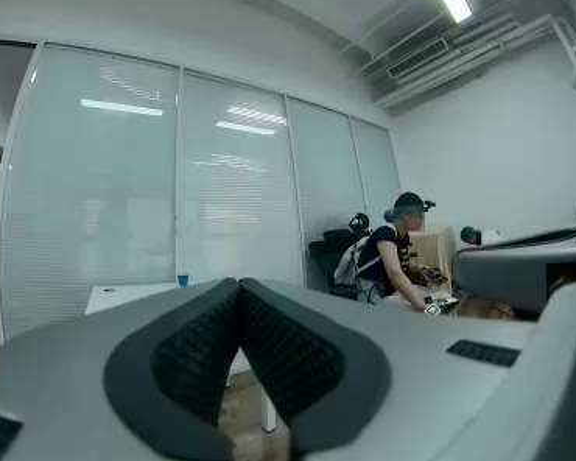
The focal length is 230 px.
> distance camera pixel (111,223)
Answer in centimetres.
about 116.5 centimetres
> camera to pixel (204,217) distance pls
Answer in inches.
about 61.8 inches
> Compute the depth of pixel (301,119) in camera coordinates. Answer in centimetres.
about 225.0 centimetres
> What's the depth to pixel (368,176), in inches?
about 116.9 inches
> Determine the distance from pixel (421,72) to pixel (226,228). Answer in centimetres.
about 347.0 centimetres
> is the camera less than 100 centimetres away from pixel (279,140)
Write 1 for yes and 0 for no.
0
